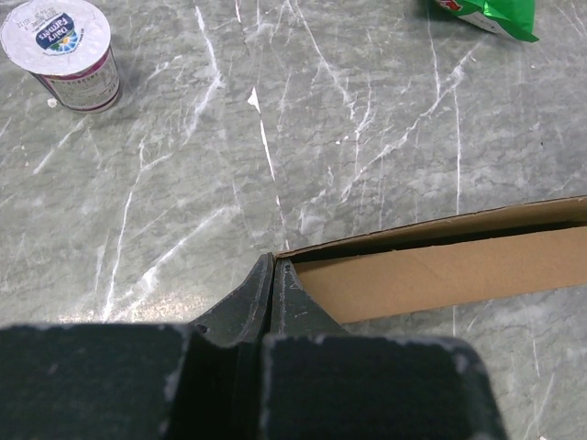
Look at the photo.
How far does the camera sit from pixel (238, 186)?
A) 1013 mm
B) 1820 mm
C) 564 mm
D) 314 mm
D
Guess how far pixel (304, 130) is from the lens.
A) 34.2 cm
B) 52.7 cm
A
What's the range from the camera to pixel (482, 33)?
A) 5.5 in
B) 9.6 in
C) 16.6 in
C
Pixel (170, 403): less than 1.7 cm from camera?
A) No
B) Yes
A
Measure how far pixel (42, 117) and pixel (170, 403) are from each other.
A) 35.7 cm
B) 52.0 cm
A
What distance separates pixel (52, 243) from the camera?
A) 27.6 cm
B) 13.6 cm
A
